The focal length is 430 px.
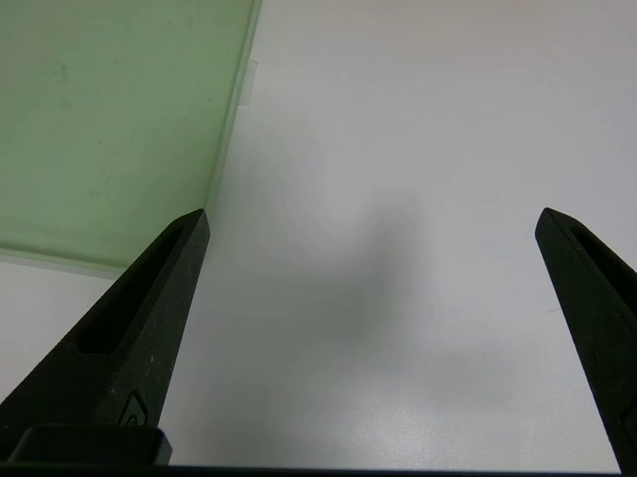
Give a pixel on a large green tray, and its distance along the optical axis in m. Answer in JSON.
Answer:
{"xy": [66, 119], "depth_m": 0.254}

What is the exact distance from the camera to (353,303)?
0.229 meters

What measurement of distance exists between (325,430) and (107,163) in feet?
0.619

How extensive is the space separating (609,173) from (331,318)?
0.609 feet

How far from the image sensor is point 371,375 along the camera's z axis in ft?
0.720

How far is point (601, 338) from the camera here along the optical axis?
84mm

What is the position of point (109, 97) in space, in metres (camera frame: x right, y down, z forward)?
(-0.123, -0.083, 0.258)

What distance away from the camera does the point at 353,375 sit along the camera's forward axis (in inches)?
8.64

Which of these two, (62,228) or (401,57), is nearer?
(62,228)

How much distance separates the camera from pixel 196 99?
25.8cm

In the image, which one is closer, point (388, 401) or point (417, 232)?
point (388, 401)

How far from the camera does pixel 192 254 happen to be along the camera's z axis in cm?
10.9

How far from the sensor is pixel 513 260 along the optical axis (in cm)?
23.4

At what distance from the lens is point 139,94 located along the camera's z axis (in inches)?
10.18

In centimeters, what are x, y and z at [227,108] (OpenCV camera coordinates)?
(-5.3, -7.7, 25.6)

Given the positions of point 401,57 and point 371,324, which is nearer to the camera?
point 371,324

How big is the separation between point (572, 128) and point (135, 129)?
261 millimetres

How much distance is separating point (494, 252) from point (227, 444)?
17.2 cm
